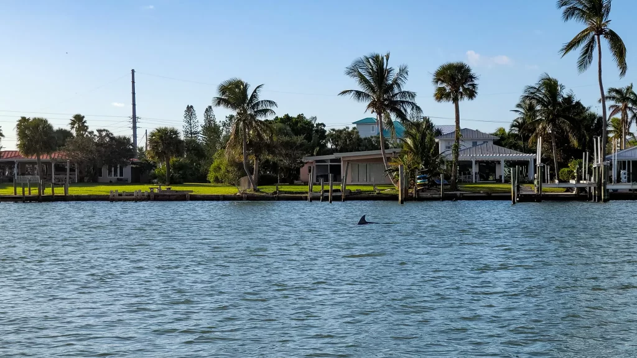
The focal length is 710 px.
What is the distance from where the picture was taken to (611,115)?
7956 centimetres

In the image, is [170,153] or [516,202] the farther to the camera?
[170,153]

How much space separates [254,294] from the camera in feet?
55.6

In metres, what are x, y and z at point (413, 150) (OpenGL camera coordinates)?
(7.37, 2.23, -54.59)

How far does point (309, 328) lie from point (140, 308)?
4040mm

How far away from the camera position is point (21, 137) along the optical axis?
75.0 m

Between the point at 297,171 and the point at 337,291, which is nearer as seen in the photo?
the point at 337,291

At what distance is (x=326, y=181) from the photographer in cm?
7250

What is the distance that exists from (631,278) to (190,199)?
41.4 m

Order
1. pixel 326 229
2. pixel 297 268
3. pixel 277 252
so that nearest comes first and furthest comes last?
1. pixel 297 268
2. pixel 277 252
3. pixel 326 229

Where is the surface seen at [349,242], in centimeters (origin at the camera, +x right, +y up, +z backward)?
(126, -253, -2836)

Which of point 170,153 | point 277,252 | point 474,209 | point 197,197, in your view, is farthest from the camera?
point 170,153

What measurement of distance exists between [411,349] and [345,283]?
252 inches

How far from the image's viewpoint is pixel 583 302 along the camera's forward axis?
1576cm

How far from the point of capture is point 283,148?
6956 centimetres

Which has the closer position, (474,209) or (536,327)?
(536,327)

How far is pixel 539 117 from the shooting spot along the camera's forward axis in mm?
61719

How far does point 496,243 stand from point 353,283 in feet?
36.0

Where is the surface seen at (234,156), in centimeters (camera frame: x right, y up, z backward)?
(-760, 199, -6372)

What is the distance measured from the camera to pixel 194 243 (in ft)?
92.3

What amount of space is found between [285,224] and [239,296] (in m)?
20.4

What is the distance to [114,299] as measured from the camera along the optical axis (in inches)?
639

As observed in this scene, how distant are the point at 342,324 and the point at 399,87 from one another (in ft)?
151
